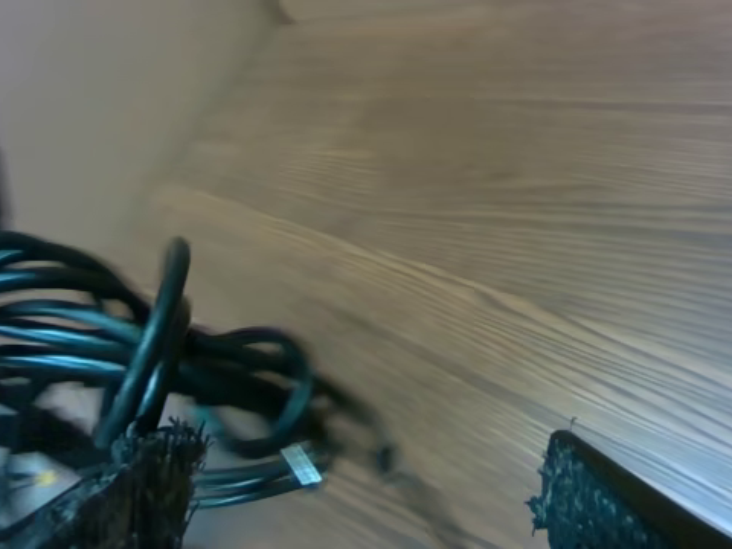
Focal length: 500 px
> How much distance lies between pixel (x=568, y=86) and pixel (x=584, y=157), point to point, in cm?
Estimated: 9.9 centimeters.
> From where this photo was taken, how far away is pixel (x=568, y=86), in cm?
I'd estimate 48.9 centimeters.
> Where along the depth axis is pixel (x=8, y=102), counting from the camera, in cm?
Approximately 72.0 centimeters.
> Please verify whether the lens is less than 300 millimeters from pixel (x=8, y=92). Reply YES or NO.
NO
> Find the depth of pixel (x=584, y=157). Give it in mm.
Maybe 437 millimeters.
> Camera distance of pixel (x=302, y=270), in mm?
Maybe 565 millimeters.
